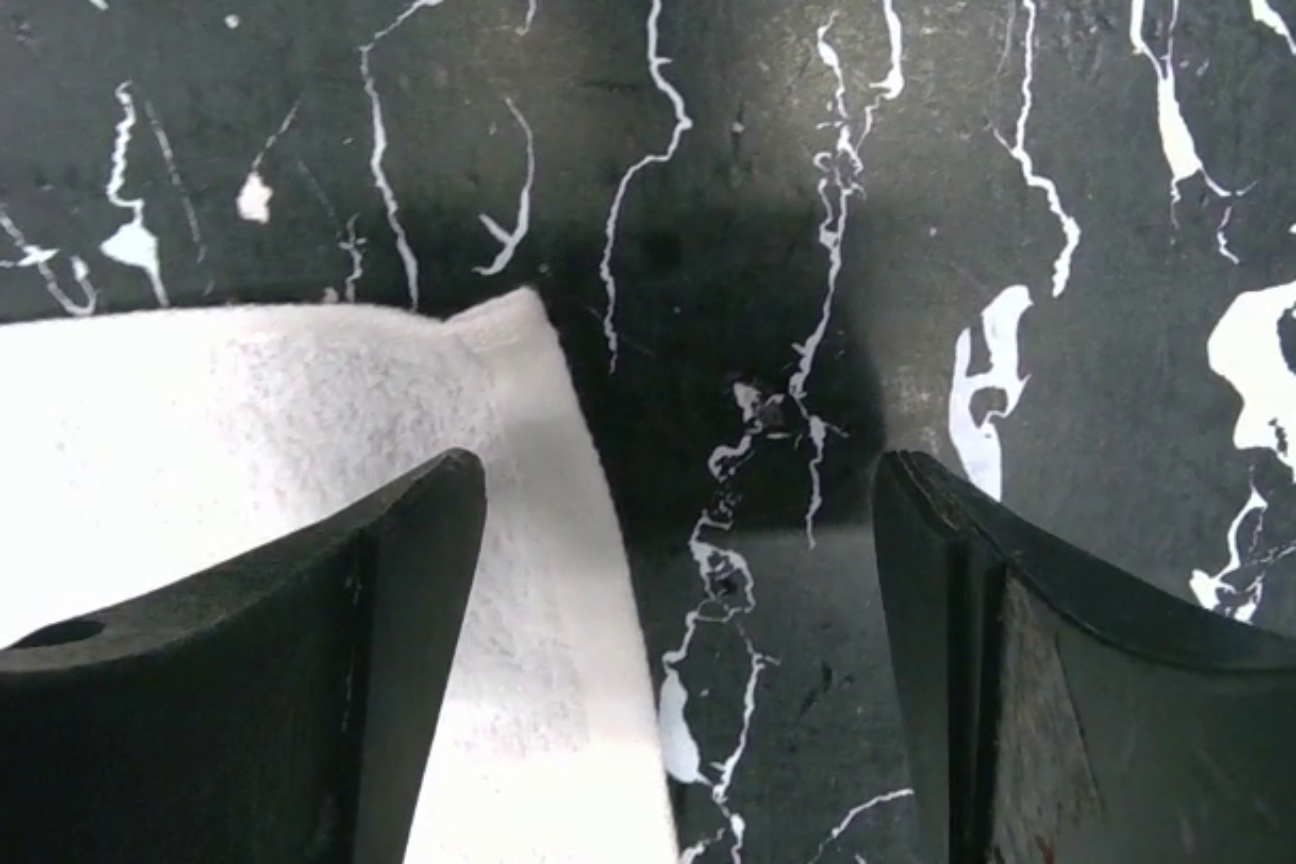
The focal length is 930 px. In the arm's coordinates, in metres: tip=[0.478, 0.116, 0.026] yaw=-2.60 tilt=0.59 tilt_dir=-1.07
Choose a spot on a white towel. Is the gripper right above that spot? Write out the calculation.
White towel: at (64, 458)
Where the gripper would land: (676, 445)
Error right in the picture ≈ -0.103 m
Error up in the picture ≈ 0.000 m
Picture right, in the arm's axes = (cos(yaw), sin(yaw)) = (cos(-2.60), sin(-2.60)) = (-0.857, -0.516)
Picture up, in the arm's axes = (-sin(yaw), cos(yaw)) = (0.516, -0.857)
Move = error right × picture right + error up × picture up = -0.103 × (-0.857, -0.516) + 0.000 × (0.516, -0.857) = (0.088, 0.053) m
New position = tip + move = (0.478, 0.116) + (0.088, 0.053) = (0.566, 0.169) m
Distance to move = √(0.088² + 0.053²) = 0.103 m
Lined up (within 0.02 m)? 0.103 ≥ 0.02, so no
